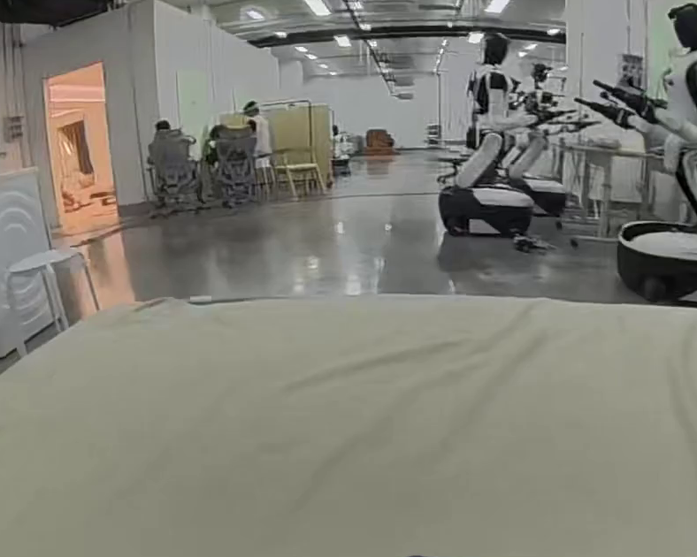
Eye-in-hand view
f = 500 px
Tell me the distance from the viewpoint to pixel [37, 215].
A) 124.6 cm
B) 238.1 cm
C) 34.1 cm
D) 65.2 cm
B)
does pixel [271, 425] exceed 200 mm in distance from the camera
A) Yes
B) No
A)
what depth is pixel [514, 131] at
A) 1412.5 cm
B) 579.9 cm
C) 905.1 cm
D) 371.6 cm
D)
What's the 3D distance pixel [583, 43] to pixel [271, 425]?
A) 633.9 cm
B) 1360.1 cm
A)
